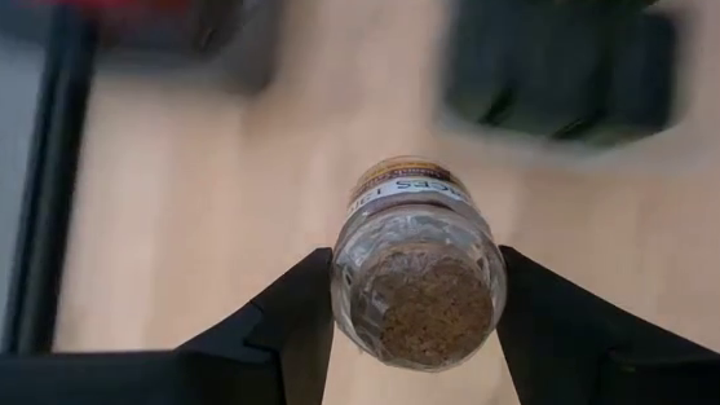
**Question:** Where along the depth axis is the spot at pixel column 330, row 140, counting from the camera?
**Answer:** 11.0 in

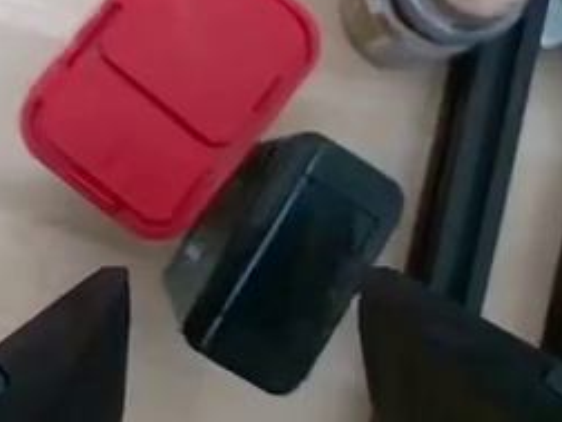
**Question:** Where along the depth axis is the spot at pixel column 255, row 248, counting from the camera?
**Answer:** 6.5 in

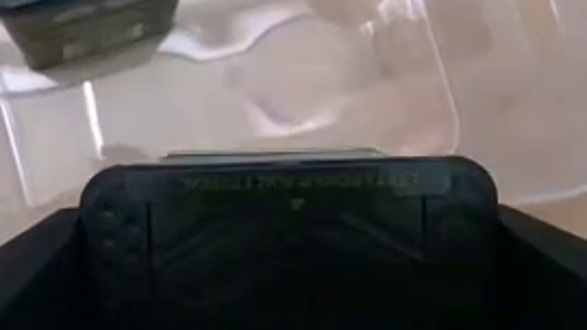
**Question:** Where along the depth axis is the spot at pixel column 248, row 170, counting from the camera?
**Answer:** 3.6 in

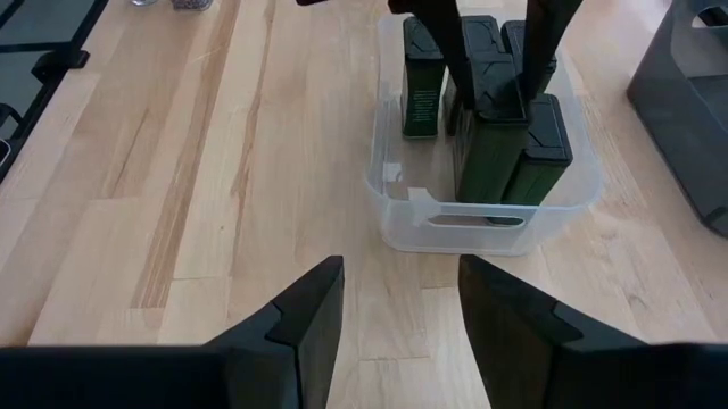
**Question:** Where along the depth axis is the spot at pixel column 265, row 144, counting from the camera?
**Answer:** 13.5 in

